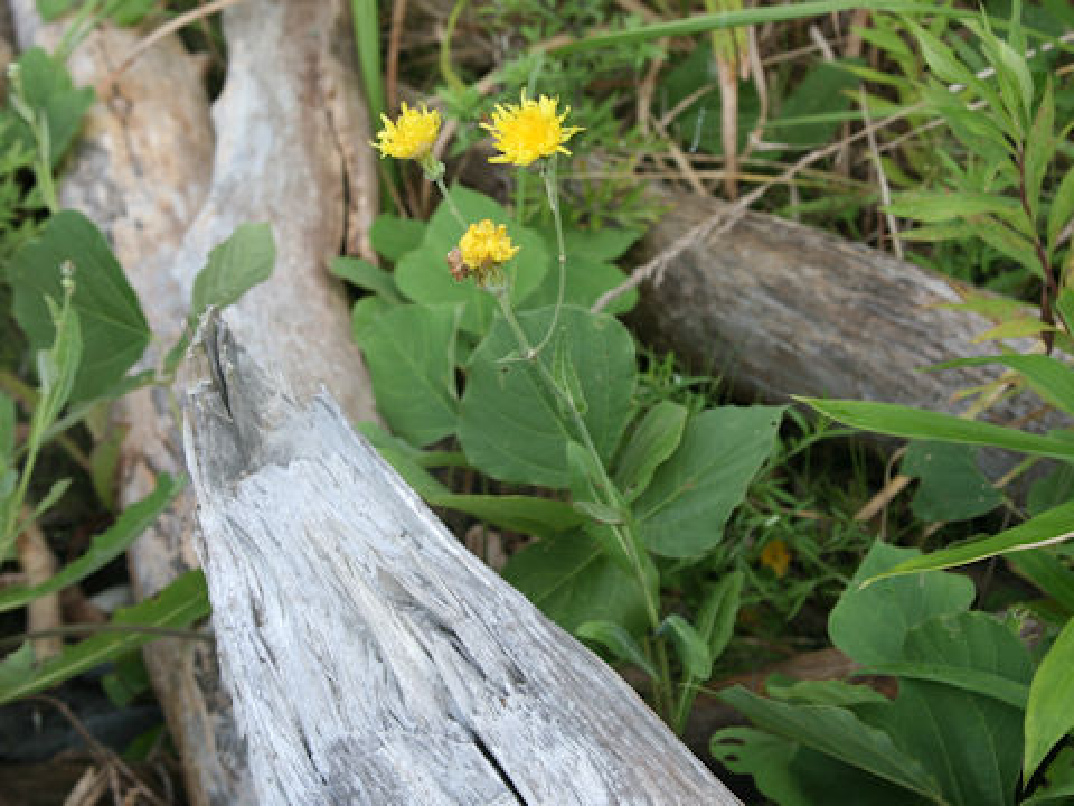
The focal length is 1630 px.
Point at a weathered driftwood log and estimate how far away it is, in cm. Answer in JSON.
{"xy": [808, 316], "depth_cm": 73.7}
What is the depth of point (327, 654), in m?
0.514
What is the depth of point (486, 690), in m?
0.501
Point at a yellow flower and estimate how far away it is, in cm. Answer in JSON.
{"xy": [529, 130], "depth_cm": 51.8}
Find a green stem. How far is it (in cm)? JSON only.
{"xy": [607, 500], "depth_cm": 57.3}
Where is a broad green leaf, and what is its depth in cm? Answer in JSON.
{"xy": [88, 301], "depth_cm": 69.7}
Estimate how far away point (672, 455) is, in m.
0.617
